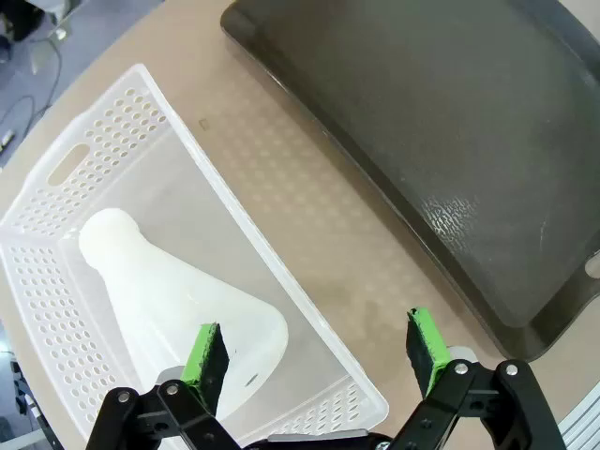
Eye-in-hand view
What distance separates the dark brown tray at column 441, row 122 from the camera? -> 9.6 inches.
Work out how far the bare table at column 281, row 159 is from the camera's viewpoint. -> 10.4 inches.
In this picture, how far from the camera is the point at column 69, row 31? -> 57.5 inches.
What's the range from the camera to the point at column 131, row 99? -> 9.0 inches.
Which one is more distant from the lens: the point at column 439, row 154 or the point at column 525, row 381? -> The point at column 439, row 154.
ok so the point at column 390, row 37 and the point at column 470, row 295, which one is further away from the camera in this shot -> The point at column 390, row 37.
